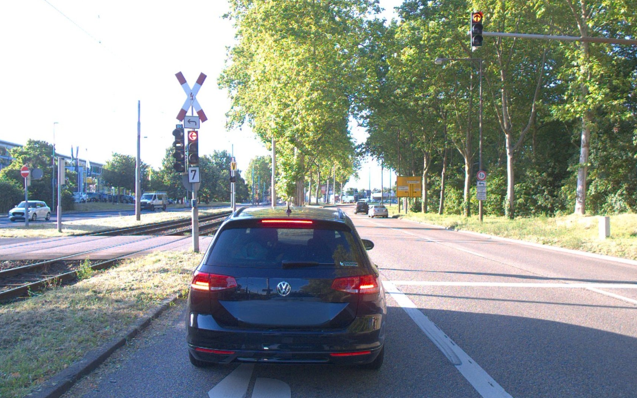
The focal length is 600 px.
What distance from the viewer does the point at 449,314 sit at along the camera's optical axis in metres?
8.41

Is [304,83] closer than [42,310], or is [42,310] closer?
[42,310]

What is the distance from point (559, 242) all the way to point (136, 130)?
30.1 m

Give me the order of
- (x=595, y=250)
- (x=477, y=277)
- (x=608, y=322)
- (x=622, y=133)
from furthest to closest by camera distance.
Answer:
(x=622, y=133) > (x=595, y=250) > (x=477, y=277) > (x=608, y=322)

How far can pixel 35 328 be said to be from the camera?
657cm

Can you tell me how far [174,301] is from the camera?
8508mm

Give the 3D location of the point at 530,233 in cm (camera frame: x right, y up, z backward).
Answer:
(927, -143, -2646)

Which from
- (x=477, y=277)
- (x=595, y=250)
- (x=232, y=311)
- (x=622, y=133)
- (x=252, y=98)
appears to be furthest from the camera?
(x=252, y=98)

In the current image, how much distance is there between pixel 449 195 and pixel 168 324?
70127 millimetres

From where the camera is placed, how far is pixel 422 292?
34.2ft

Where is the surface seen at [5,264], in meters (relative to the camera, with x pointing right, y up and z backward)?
(-7.74, -1.54, -14.84)

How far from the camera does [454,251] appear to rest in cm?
1963

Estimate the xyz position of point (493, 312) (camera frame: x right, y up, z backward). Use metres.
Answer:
(2.50, -1.55, -8.65)

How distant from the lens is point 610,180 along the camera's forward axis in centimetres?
3911

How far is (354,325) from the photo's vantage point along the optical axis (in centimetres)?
459

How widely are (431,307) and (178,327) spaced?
3.76 metres

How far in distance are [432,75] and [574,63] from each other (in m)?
15.8

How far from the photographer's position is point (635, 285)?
1180 centimetres

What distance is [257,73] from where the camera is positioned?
42478mm

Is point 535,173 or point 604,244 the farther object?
point 535,173

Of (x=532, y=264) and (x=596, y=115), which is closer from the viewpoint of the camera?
(x=532, y=264)

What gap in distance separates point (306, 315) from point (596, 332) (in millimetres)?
4469

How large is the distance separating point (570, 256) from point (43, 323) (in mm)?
15961
